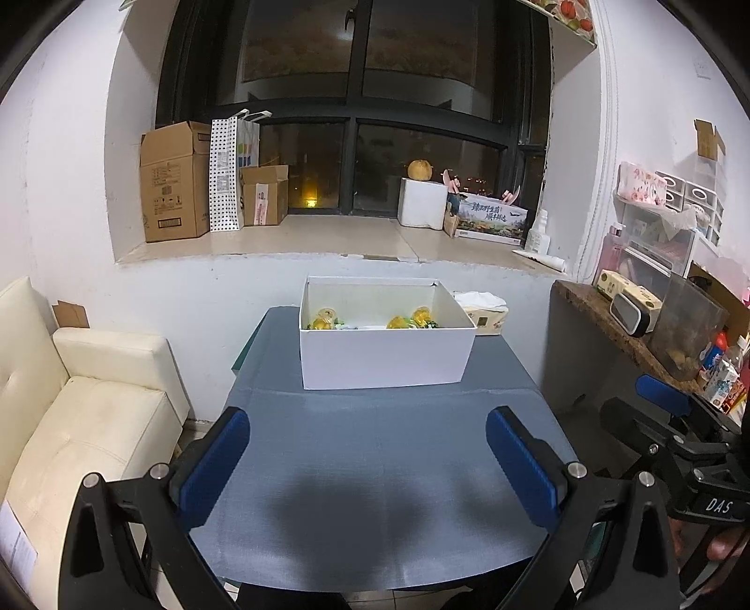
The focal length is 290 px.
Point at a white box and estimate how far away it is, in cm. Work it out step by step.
Position in the image: (385, 352)
Edge pixels: (298, 332), (476, 332)
Span in pixels = 476 - 298 = 178 px
Real span: about 28.0 cm
Depth = focal length * real span / span in pixels = 290 * 28.0 / 178 = 45.6 cm
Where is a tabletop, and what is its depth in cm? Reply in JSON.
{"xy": [375, 469], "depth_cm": 35.1}
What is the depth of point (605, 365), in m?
1.027
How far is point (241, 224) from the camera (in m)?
0.876
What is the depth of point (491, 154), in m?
1.056
